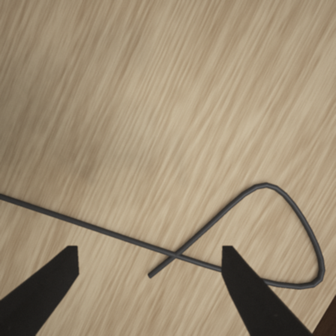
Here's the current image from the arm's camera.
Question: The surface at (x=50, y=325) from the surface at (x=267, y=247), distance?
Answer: approximately 27.5 centimeters

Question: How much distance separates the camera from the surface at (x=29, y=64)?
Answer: approximately 22.9 centimeters

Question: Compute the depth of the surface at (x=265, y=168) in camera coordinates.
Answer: approximately 23.8 centimeters

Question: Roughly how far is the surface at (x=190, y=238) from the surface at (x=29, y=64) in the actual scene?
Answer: approximately 25.7 centimeters

